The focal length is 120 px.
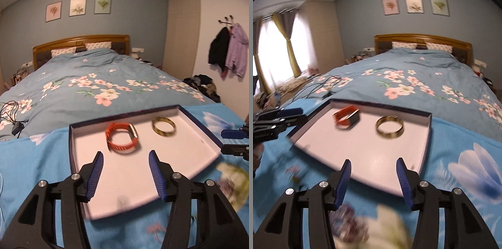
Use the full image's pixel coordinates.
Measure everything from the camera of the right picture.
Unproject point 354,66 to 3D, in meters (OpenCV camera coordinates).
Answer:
(-0.247, -0.650, 1.196)

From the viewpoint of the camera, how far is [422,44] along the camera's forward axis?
155.8 cm

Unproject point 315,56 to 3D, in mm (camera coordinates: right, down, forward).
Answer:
(-1254, -1441, 1905)

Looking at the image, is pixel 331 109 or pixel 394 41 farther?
pixel 394 41

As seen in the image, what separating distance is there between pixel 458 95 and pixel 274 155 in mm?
871

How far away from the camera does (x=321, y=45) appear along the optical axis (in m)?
1.894

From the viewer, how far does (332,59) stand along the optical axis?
7.554 feet

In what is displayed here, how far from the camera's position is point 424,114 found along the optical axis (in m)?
0.250

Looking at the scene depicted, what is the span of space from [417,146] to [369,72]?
2.426 ft

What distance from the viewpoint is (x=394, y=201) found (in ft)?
0.460

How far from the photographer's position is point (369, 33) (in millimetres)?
1948

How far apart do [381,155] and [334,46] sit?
9.544 feet

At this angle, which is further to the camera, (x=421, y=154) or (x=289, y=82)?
(x=289, y=82)

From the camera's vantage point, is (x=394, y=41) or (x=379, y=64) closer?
(x=379, y=64)

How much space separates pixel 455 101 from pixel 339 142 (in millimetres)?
546

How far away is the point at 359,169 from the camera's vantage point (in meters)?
0.189

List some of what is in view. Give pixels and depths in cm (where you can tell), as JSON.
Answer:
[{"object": "watch band", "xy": [347, 118]}, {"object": "box", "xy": [428, 138], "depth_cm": 19.7}, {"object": "bangle", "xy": [390, 127]}]

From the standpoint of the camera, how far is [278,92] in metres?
1.520
